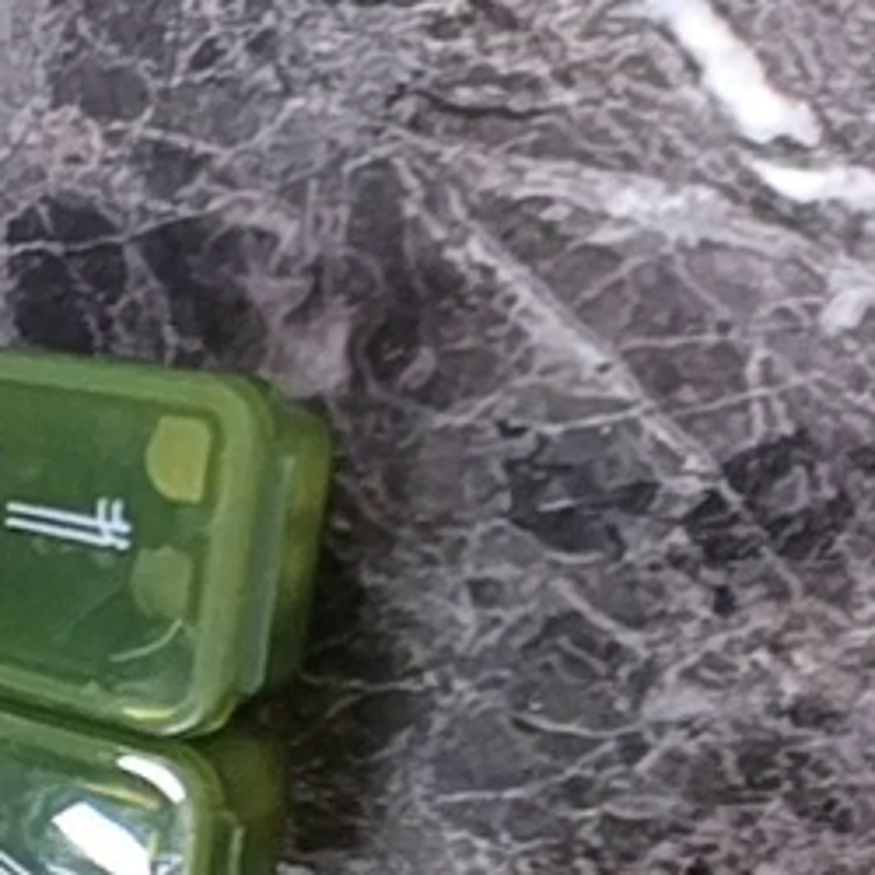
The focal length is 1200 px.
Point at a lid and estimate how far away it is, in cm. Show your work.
Location: (47, 512)
Edge pixels: (30, 701), (75, 358)
Size in the image = sqrt((75 - 30)^2 + (701 - 358)^2) = 346 px
Actual size ≈ 2.8 cm
Distance = focal length * actual size / size in the image = 1200 * 2.8 / 346 = 9.7 cm
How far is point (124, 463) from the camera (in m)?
0.090
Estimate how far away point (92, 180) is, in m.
0.120
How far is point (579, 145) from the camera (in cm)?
10.6
